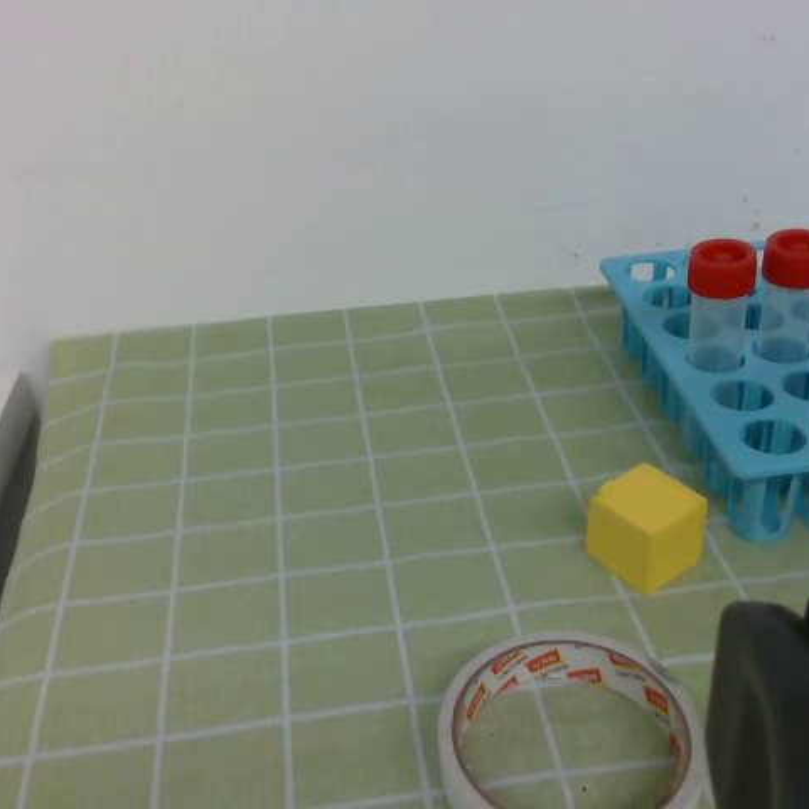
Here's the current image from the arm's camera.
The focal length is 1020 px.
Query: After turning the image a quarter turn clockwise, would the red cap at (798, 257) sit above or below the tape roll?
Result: below
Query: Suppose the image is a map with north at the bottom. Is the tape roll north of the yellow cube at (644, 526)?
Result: yes
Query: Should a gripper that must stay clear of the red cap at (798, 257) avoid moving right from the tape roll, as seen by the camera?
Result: yes
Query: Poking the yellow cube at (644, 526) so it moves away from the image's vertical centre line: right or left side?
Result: left
